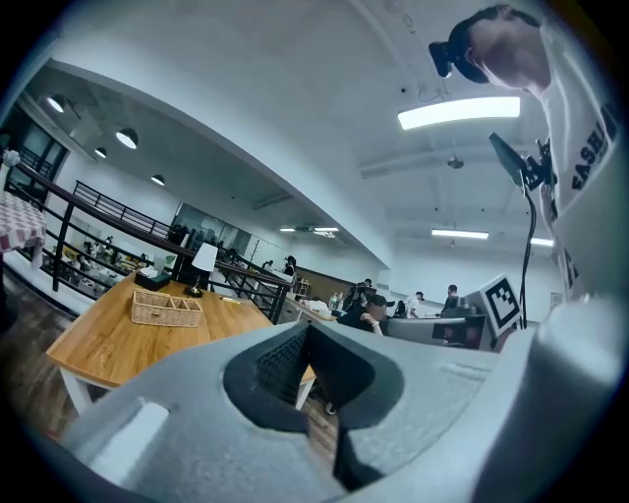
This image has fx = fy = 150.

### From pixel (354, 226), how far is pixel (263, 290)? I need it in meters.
2.18 metres

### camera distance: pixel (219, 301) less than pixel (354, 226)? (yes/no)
yes

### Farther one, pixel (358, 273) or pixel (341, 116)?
pixel (358, 273)

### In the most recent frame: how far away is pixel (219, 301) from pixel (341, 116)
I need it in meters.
2.94 metres

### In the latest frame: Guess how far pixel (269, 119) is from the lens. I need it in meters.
1.50 metres

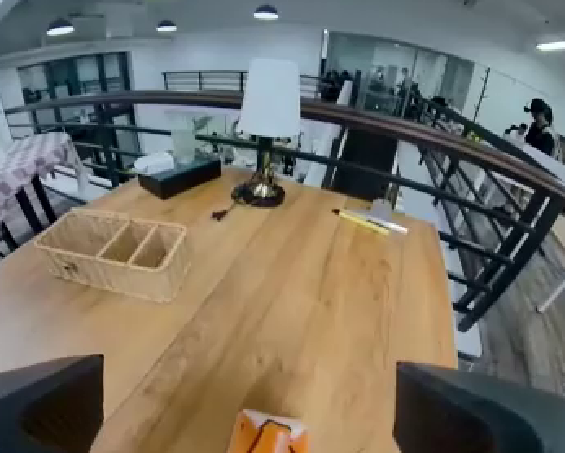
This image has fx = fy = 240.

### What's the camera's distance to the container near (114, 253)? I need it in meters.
0.40 metres

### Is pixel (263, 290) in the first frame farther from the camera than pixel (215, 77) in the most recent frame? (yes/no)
no

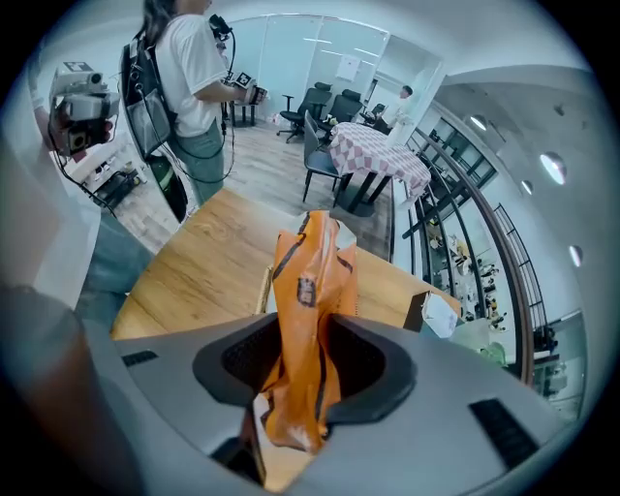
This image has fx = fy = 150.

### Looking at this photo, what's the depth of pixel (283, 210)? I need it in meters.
1.49 metres

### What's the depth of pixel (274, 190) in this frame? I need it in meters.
1.62 metres

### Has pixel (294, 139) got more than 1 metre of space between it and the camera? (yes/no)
yes

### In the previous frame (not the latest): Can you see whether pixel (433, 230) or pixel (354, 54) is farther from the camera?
pixel (354, 54)

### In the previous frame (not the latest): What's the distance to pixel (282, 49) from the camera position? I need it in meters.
5.45 metres

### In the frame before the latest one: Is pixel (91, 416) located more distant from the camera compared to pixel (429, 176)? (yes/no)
no

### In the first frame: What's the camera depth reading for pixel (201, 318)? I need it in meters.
0.66 metres

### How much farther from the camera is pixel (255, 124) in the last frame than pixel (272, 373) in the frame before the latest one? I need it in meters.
2.23 metres

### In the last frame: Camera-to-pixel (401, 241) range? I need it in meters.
1.46 metres

